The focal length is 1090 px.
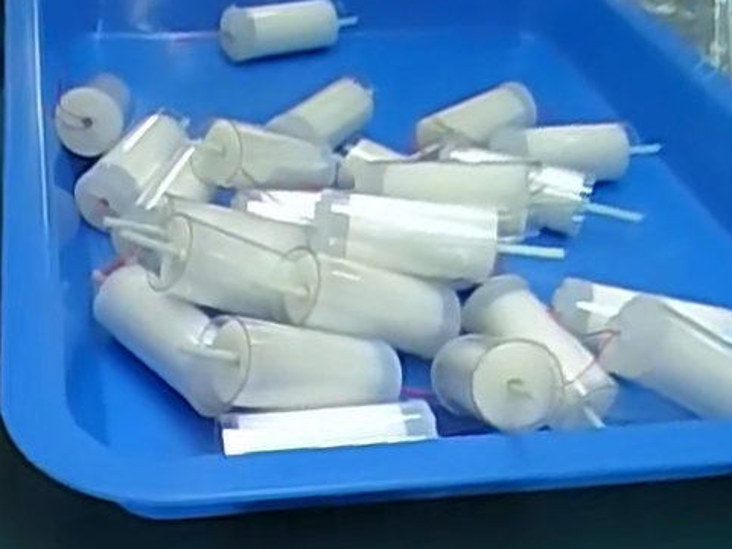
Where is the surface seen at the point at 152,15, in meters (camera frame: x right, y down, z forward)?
(-0.093, -0.111, 0.478)

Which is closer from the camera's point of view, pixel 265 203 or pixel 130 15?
pixel 265 203

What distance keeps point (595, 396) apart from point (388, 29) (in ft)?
0.931

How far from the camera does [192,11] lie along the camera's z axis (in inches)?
18.68

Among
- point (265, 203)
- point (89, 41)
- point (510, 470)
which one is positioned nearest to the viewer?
point (510, 470)

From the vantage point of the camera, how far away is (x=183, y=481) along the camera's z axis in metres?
0.215

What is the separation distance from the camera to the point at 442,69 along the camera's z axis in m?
0.548

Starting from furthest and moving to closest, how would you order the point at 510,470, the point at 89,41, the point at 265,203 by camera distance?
the point at 89,41 > the point at 265,203 > the point at 510,470

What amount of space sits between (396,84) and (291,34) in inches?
3.23

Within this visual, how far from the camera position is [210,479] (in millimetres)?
217

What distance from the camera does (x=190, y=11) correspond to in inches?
18.68

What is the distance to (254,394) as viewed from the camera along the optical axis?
0.247 meters

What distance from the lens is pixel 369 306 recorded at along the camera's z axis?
28.4cm

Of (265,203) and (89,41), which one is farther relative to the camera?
(89,41)

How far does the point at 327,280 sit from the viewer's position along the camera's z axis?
10.73 inches

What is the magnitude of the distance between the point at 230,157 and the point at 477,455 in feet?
0.461

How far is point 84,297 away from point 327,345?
77 millimetres

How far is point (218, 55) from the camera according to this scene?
0.481 m

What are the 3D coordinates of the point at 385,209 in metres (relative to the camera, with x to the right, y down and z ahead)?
(0.005, -0.017, 0.298)

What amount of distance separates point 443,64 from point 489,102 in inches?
5.34

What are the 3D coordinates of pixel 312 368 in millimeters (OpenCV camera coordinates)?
(-13, 22, 256)

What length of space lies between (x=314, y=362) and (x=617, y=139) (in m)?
0.196

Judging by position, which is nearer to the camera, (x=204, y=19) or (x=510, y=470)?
(x=510, y=470)
